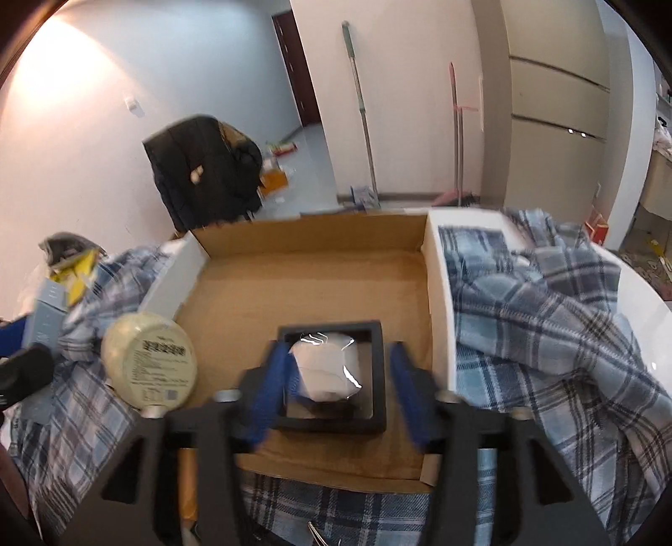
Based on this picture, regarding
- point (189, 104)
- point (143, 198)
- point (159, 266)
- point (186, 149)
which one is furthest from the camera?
point (189, 104)

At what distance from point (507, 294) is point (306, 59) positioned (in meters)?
1.53

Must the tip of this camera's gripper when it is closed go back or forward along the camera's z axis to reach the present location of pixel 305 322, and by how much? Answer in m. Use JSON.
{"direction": "forward", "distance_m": 0.061}

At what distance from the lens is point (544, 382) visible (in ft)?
0.39

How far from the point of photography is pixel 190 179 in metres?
1.17

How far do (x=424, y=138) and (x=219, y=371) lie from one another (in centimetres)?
147.5

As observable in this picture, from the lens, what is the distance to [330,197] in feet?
5.91

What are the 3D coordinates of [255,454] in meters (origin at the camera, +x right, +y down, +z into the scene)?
(-0.050, 0.109, 0.129)

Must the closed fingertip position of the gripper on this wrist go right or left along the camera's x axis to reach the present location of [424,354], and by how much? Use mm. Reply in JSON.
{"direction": "right", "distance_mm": 56}

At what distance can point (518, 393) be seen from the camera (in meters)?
0.12

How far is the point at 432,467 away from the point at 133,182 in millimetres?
2039

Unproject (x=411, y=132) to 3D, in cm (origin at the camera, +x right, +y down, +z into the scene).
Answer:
(42.1, -81.7, 121.5)

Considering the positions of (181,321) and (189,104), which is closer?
(181,321)

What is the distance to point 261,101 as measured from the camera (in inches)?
102.78

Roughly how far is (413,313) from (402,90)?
4.516 ft

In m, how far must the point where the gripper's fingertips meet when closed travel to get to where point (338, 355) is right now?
0.01

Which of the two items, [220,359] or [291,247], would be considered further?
[291,247]

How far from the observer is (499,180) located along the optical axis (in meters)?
0.97

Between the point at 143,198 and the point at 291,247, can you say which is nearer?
the point at 291,247

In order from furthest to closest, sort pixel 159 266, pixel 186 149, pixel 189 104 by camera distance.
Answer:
pixel 189 104 → pixel 186 149 → pixel 159 266

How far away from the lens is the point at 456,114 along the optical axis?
2.960 feet

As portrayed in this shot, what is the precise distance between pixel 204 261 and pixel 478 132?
1.48 metres

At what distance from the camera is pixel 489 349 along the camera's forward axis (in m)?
0.15

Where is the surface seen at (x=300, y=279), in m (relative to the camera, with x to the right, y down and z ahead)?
(-0.030, -0.001, 0.221)

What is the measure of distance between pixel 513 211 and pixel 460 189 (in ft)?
3.74

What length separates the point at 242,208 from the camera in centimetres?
139.0

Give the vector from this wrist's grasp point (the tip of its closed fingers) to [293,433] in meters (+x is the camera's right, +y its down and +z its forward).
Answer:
(-0.026, 0.057, 0.007)
